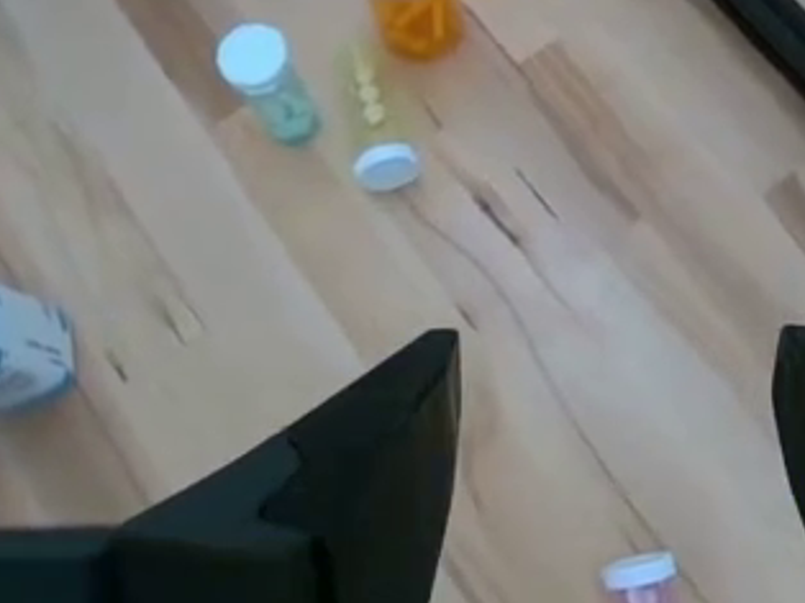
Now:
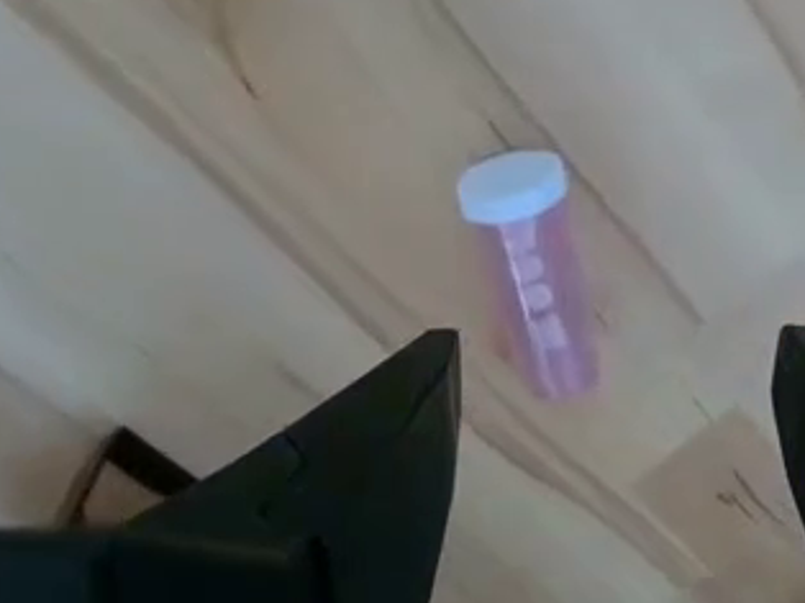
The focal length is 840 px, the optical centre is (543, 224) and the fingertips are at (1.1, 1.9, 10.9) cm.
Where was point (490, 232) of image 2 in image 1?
[623, 597]
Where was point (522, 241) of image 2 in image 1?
out of view
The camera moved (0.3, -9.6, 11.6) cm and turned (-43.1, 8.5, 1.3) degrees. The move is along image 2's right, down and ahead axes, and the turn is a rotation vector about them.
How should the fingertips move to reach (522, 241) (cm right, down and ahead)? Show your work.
Same point in image 1: out of view, so can't triangulate
Estimated depth ≈ 22.1 cm
Right of the camera = (x - centre x) × depth / focal length = (522 - 543) × 22.1 / 840 = -0.6 cm
Down from the camera = (y - centre y) × depth / focal length = (241 - 224) × 22.1 / 840 = 0.4 cm
From the fingertips = (right, down, depth) - fingertips = (-0.6, 0.4, 22.1) - (1.1, 1.9, 10.9) = (-1.7, -1.5, 11.2) cm
Would closing now pinch that exact spot? no
